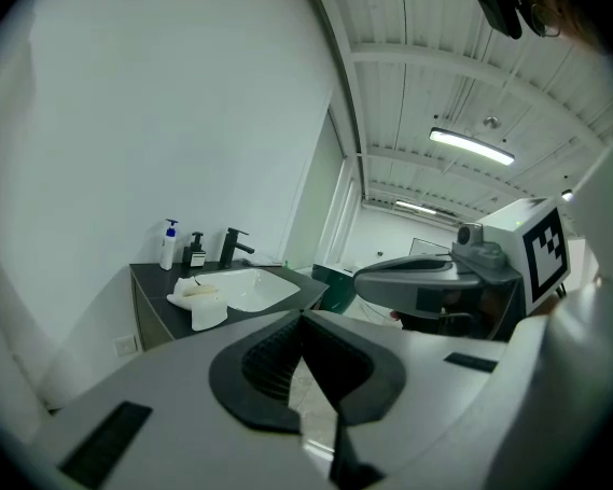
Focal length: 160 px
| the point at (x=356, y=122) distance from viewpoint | 218.8 centimetres |
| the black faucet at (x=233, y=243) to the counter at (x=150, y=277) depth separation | 34.8 centimetres |
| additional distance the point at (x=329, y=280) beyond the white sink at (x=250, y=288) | 143.8 centimetres |
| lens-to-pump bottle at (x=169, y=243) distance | 45.1 centimetres |
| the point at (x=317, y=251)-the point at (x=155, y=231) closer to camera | the point at (x=155, y=231) |
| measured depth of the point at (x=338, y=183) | 286.1 centimetres |
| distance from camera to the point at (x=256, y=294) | 84.2 centimetres |
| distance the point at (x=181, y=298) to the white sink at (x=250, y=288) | 52.6 centimetres |
